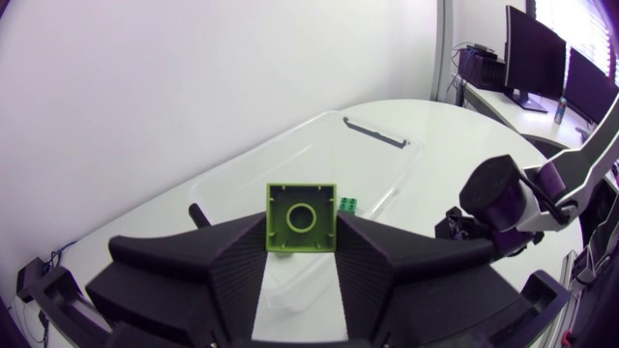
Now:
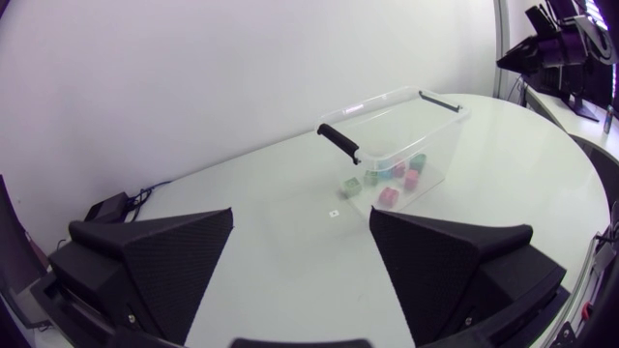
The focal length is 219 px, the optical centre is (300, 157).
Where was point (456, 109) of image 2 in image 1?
[402, 145]
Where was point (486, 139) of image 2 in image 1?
[432, 160]
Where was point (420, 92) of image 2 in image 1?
[345, 119]
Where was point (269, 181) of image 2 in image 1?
hidden
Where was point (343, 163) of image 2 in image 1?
hidden
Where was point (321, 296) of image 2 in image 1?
out of view
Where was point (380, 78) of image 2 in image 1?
[294, 93]
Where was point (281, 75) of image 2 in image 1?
[166, 105]
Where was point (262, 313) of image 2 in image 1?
out of view
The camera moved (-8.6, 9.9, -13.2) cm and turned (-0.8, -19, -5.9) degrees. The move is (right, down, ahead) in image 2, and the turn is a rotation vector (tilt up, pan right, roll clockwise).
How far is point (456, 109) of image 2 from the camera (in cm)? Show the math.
In image 1: (402, 145)
Lens distortion: too large to triangulate
Estimated depth ≈ 36.6 cm
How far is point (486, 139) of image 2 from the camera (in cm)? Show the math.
In image 1: (432, 160)
Lens distortion: too large to triangulate
Estimated depth ≈ 49.6 cm
